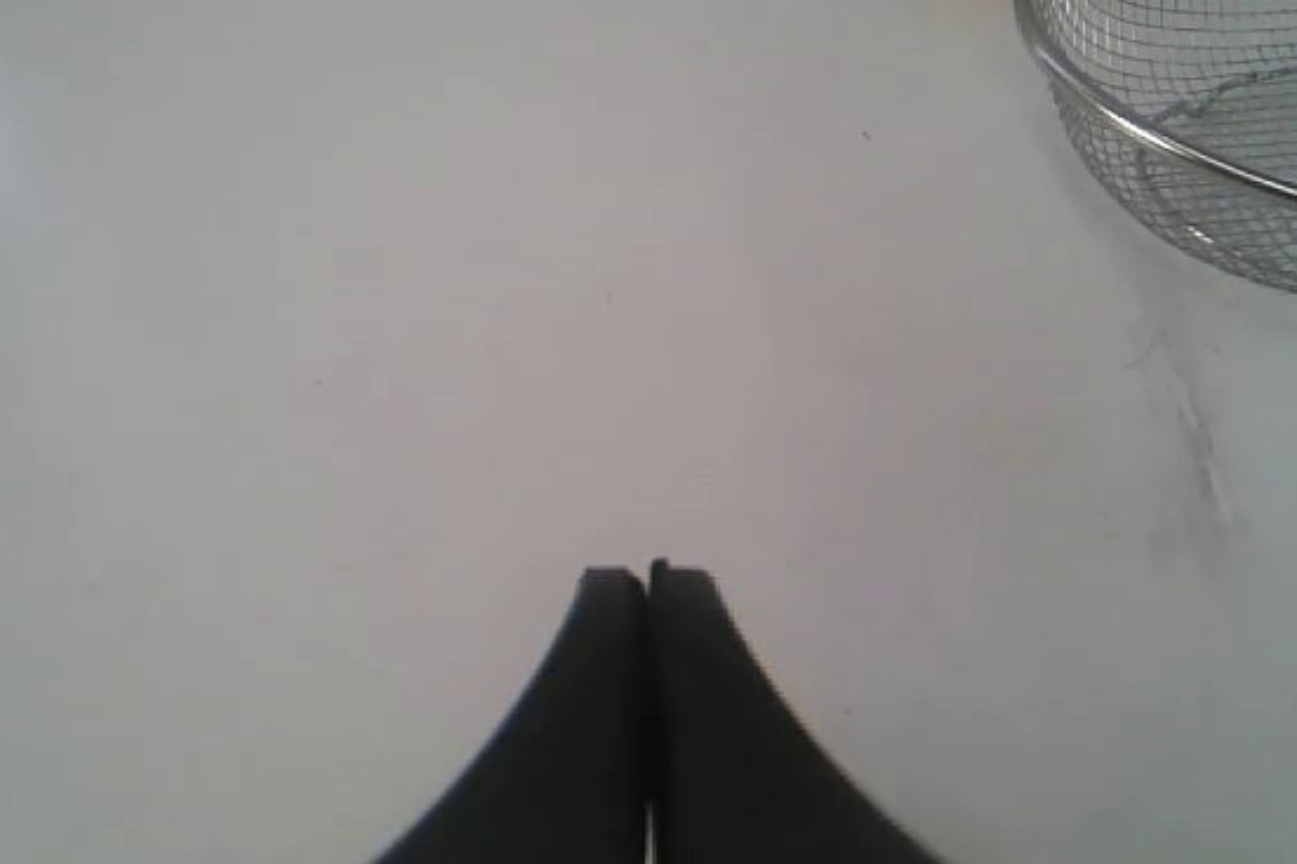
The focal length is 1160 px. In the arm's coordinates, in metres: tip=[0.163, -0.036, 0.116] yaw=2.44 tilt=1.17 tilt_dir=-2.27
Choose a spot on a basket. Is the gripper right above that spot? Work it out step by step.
Basket: pixel (1201, 12)
Spot straight below the gripper: below the image
Offset right in the image ≈ 0.191 m
Offset up in the image ≈ 0.299 m
Image right, in the arm's axes = (cos(yaw), sin(yaw)) = (cos(2.44), sin(2.44)) = (-0.764, 0.645)
Image up, in the arm's axes = (-sin(yaw), cos(yaw)) = (-0.645, -0.764)
Move = offset right × image right + offset up × image up = 0.191 × (-0.764, 0.645) + 0.299 × (-0.645, -0.764) = (-0.339, -0.105) m
New position = tip + move = (0.163, -0.036) + (-0.339, -0.105) = (-0.176, -0.141) m
Length of the move = √((-0.339)² + (-0.105)²) = 0.355 m
Lined up (within 0.02 m)? 0.355 ≥ 0.02, so no
